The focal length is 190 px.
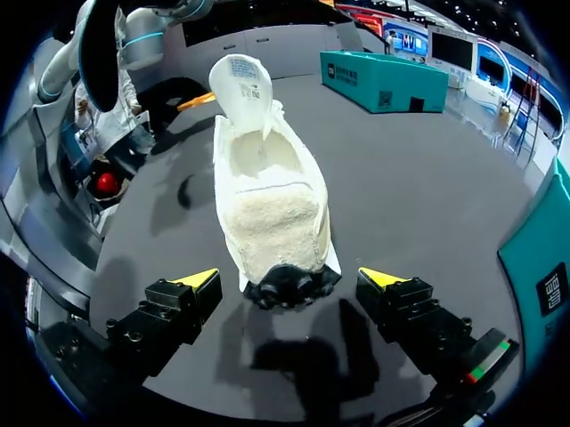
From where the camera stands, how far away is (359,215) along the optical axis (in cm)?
20.4

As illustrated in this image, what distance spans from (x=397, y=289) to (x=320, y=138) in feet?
0.996

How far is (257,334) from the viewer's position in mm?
136

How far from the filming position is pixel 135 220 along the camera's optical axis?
0.825ft

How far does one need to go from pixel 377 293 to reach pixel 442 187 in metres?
0.235

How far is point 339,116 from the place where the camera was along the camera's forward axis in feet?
1.263

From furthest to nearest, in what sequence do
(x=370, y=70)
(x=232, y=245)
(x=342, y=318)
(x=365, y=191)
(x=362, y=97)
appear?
(x=362, y=97) → (x=370, y=70) → (x=365, y=191) → (x=342, y=318) → (x=232, y=245)

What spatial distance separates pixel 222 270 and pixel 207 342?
80mm

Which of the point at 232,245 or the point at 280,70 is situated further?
the point at 280,70

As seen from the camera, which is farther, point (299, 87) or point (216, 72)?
point (299, 87)

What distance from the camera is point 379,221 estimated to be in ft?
0.639

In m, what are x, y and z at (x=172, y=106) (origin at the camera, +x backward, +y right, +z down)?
(-1.987, -1.613, -1.361)

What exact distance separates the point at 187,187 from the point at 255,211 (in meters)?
0.238

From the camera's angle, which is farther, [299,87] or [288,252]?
[299,87]

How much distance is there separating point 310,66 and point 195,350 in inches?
111.03

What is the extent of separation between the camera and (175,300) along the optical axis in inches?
2.28

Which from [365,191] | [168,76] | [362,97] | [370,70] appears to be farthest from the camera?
[168,76]

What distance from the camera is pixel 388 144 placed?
0.960 feet

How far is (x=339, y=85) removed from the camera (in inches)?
19.53

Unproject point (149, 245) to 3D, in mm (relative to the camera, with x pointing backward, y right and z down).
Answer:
(-212, -200, 59)

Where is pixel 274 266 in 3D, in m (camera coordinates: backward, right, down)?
(-0.118, -0.009, 0.040)

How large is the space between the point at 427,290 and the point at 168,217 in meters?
0.306

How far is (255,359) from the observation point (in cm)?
11.9
